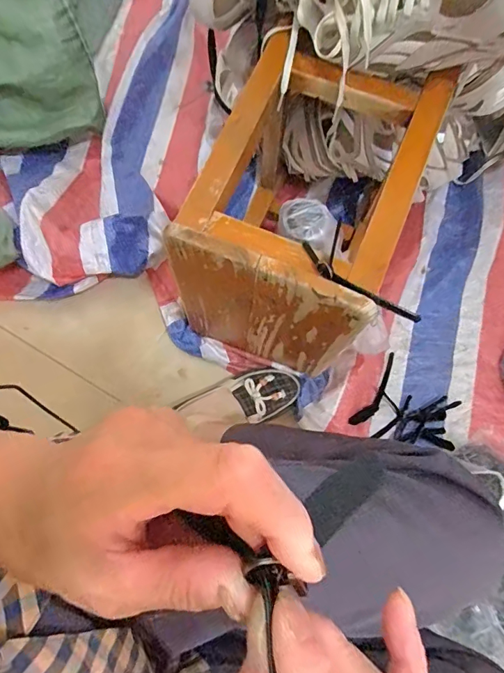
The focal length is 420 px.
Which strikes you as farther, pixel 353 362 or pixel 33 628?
pixel 353 362

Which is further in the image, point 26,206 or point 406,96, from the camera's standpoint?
point 26,206

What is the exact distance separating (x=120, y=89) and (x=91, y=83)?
0.337ft

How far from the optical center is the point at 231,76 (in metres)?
0.695

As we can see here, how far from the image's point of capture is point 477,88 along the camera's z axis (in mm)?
604

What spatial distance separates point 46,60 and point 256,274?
2.057 ft

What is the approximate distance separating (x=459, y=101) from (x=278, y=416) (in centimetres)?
55.1

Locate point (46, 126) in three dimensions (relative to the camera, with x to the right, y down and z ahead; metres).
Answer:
(-0.378, -0.387, 0.779)

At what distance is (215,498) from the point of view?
4.81 inches

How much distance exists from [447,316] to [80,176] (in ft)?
2.358

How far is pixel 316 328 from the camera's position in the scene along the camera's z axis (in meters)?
0.488

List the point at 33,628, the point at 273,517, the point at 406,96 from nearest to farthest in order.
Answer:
the point at 273,517, the point at 33,628, the point at 406,96

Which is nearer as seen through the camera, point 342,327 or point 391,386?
point 342,327

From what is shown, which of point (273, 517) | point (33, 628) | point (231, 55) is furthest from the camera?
point (231, 55)

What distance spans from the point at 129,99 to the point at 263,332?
2.021 feet

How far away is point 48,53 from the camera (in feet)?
2.363

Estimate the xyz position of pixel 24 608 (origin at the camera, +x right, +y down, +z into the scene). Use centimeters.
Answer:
(-12.4, 14.8, 23.0)

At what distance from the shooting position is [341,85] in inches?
19.07

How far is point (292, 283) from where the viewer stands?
16.08 inches

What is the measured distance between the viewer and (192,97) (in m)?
0.886

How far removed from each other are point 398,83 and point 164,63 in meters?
0.607

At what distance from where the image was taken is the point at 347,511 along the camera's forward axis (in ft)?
1.022

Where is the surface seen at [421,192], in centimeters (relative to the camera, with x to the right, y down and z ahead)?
(30.6, -25.9, 76.2)
